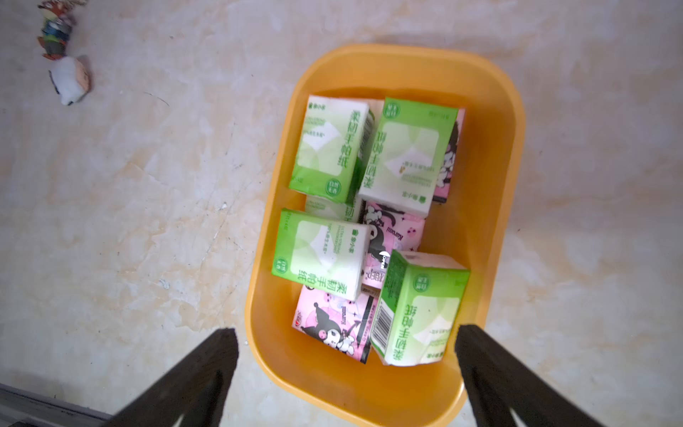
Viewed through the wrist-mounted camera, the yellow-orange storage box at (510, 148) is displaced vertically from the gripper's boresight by 5.2 centimeters up.
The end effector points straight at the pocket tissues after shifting 0.8 centimeters left and 4.6 centimeters up.
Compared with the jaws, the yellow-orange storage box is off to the right.
